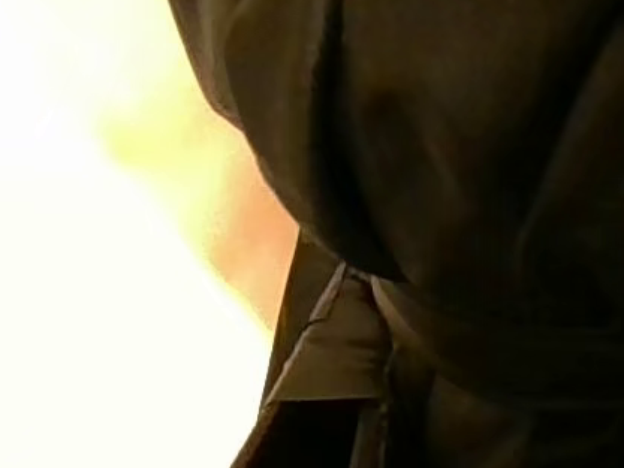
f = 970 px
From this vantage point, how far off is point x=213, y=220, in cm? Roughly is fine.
Maybe 33 centimetres.

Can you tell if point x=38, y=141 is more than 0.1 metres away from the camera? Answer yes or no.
Yes.

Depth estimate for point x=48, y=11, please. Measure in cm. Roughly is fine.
Maybe 28 centimetres.

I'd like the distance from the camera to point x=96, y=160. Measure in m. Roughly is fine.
Its depth is about 0.31 metres.

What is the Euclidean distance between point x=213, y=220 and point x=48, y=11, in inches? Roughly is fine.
About 3 inches apart.

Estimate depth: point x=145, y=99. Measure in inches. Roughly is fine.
Maybe 12 inches.

